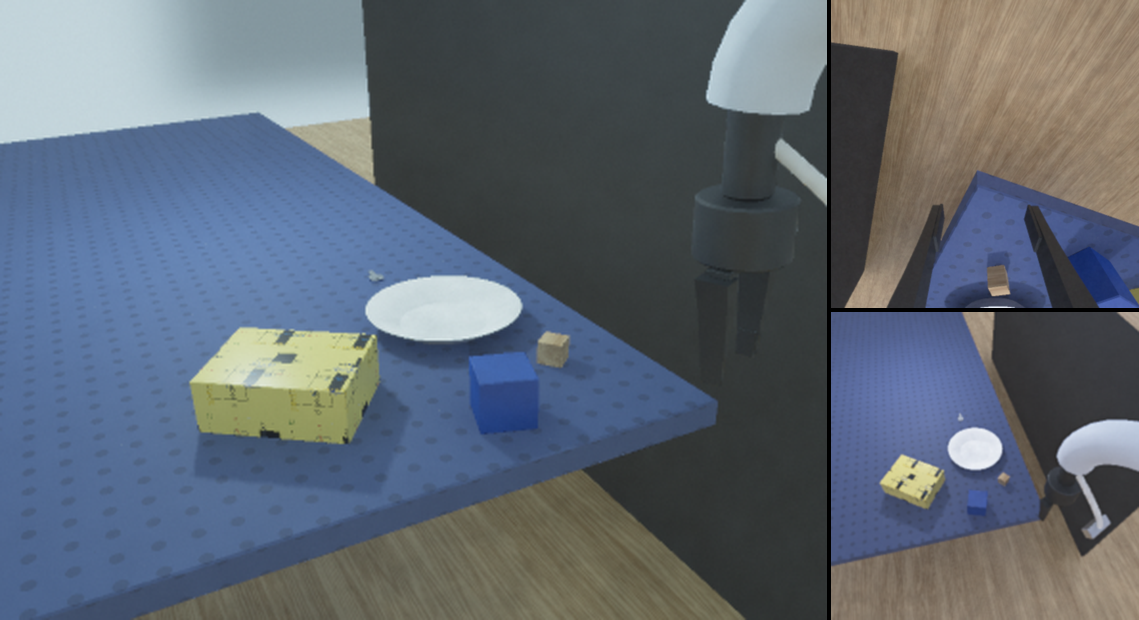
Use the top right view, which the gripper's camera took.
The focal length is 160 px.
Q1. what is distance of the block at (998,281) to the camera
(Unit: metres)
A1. 0.233 metres

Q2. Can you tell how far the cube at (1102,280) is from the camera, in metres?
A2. 0.202 metres

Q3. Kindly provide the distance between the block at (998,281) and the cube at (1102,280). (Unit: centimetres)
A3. 12.8 centimetres

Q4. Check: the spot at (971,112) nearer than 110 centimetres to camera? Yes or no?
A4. yes

